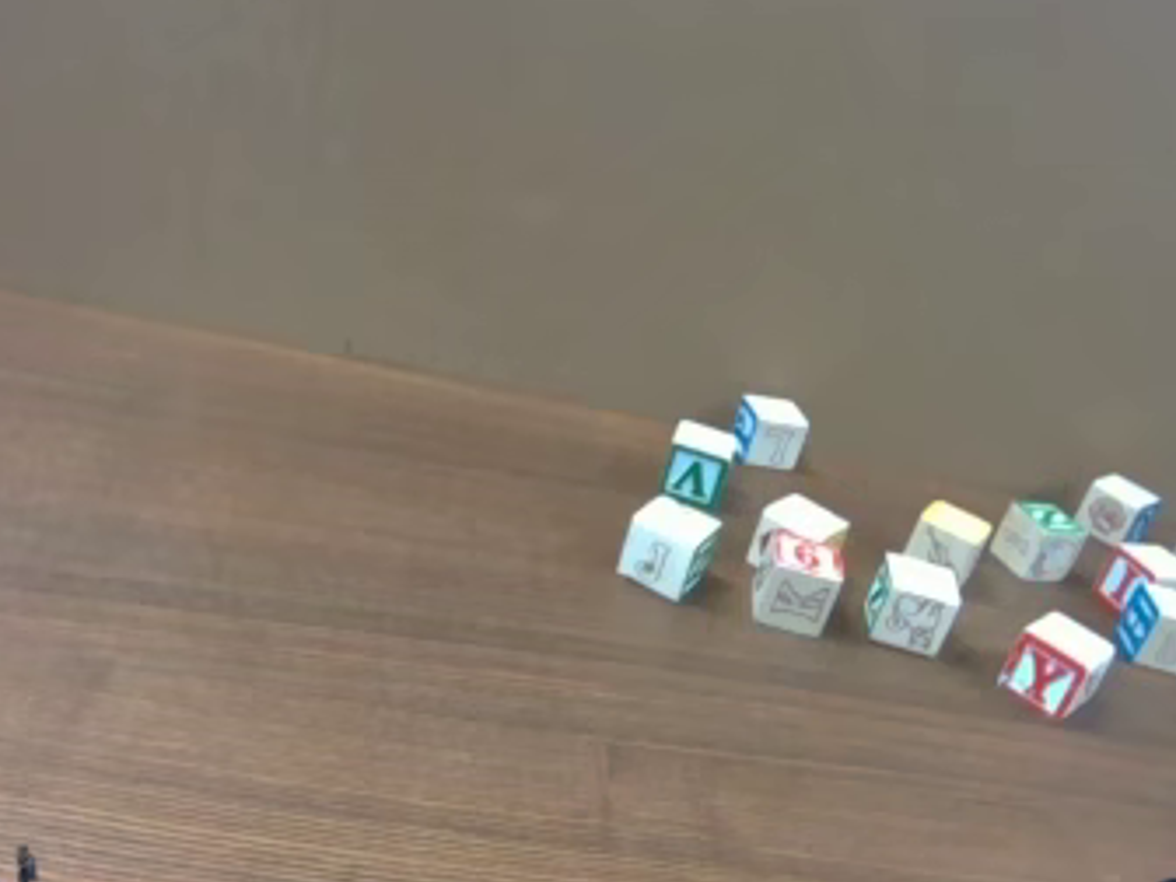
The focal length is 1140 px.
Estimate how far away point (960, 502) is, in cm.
65.0
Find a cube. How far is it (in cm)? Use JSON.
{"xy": [918, 589], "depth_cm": 48.4}
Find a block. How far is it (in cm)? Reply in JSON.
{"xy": [1058, 659], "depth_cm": 46.8}
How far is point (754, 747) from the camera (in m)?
0.41
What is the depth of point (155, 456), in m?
0.48
